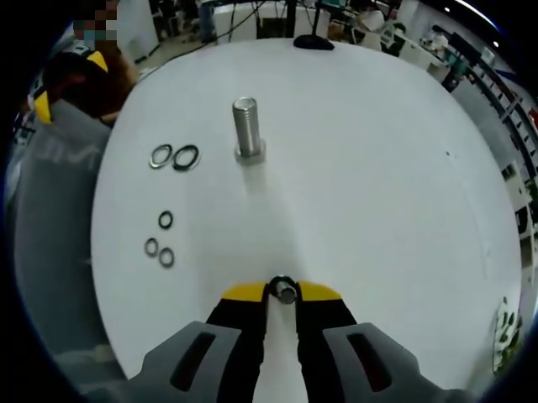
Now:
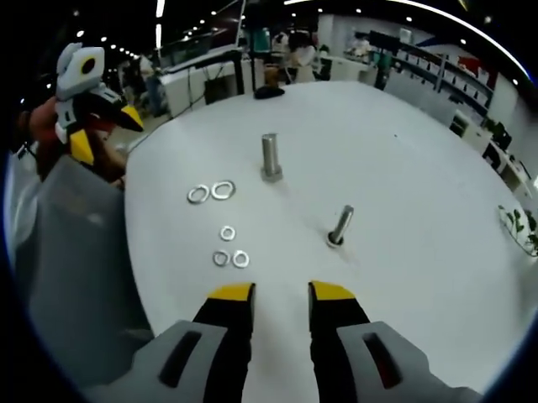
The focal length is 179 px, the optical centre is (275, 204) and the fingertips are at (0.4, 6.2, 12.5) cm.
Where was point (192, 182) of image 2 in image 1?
[164, 139]
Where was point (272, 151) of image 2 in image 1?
[250, 126]
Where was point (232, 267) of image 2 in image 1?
[158, 264]
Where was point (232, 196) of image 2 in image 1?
[193, 169]
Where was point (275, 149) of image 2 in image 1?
[254, 124]
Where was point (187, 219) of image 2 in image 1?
[140, 186]
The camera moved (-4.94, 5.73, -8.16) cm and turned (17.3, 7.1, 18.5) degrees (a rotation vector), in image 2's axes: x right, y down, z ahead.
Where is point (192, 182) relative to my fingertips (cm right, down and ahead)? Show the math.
In image 1: (164, 139)
Lens distortion: too large to triangulate
Estimated depth ≈ 26.1 cm
Right of the camera ≈ -13.1 cm
Down from the camera ≈ -3.5 cm
Offset = (right, down, depth) - fingertips = (-13.1, -3.5, 26.1) - (0.4, 6.2, 12.5) = (-13.5, -9.7, 13.6) cm
Would the fingertips close on that exact spot? no
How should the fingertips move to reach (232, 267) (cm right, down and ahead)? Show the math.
In image 1: (158, 264)
Lens distortion: too large to triangulate
Estimated depth ≈ 17.6 cm
Right of the camera ≈ -4.5 cm
Down from the camera ≈ 6.6 cm
Offset = (right, down, depth) - fingertips = (-4.5, 6.6, 17.6) - (0.4, 6.2, 12.5) = (-4.9, 0.4, 5.1) cm
Would the fingertips close on that exact spot? no
